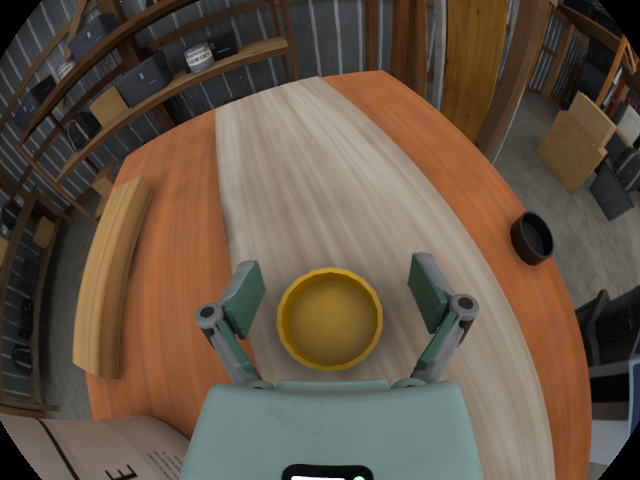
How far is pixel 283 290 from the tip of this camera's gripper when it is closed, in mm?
46

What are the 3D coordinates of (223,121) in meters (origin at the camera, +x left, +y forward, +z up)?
(0.150, 0.288, 0.184)

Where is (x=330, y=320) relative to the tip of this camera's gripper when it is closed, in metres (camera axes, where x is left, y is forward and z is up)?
(0.002, 0.007, -0.033)

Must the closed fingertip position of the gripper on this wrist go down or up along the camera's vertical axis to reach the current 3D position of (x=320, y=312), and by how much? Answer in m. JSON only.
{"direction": "down", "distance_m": 0.028}

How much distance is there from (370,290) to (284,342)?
6.0cm

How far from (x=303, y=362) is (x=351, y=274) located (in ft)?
0.20

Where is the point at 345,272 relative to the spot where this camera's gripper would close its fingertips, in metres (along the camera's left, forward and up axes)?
(-0.006, 0.002, 0.001)

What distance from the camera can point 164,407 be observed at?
14.6 centimetres

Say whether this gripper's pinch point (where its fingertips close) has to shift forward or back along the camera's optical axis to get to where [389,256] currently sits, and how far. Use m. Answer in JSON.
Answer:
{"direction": "forward", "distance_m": 0.028}

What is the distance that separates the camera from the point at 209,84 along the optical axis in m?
1.64

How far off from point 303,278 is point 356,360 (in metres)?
0.06

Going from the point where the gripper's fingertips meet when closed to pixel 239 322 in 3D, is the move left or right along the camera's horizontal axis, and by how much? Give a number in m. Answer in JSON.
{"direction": "left", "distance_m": 0.050}

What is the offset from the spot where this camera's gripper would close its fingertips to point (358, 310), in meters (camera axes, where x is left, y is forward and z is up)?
(-0.016, 0.008, -0.027)

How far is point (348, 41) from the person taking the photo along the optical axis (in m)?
1.61

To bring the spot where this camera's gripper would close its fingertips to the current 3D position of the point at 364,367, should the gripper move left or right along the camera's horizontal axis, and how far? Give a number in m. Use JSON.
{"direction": "right", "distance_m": 0.020}

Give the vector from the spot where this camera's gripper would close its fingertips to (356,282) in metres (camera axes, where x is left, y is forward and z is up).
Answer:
(-0.014, 0.003, -0.006)

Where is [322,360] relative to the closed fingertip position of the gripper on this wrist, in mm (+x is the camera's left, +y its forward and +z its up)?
(8, -5, -57)

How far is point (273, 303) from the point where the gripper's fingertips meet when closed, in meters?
0.05

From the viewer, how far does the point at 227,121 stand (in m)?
0.28

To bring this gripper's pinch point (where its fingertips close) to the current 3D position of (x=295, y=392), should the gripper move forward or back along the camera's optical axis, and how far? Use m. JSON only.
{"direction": "back", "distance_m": 0.086}
